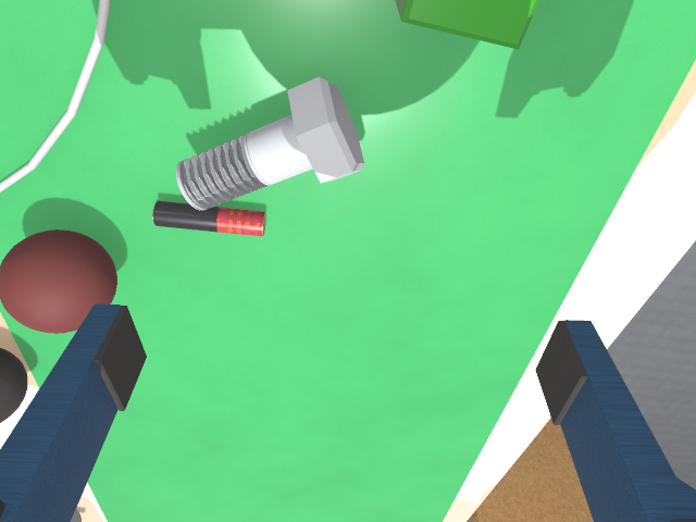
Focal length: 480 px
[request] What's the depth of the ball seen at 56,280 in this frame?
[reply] Roughly 182 millimeters from the viewpoint.
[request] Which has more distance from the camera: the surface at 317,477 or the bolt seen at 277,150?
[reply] It's the surface at 317,477.
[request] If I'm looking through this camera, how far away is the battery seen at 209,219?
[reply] Looks like 195 millimeters.
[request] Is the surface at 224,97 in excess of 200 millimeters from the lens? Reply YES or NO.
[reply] NO.
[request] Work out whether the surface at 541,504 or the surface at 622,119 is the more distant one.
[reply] The surface at 541,504 is further.
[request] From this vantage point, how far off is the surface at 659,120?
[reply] Its depth is about 178 millimeters.
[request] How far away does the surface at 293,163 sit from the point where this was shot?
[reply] Somewhere near 162 millimeters.
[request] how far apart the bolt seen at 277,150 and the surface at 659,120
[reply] Around 139 millimeters.
